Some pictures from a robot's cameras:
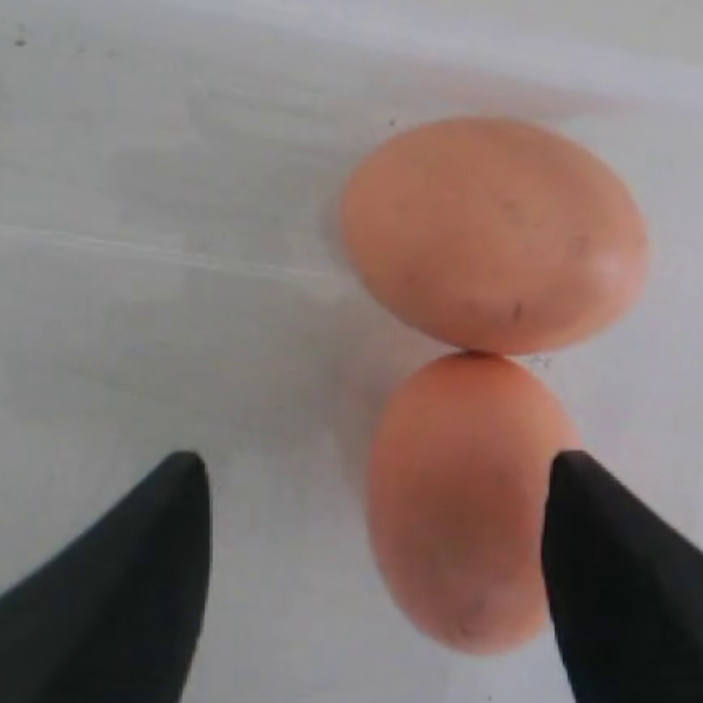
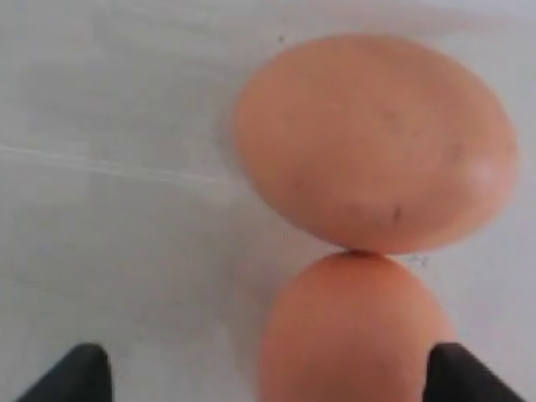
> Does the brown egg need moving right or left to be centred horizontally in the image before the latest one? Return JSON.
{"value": "left"}
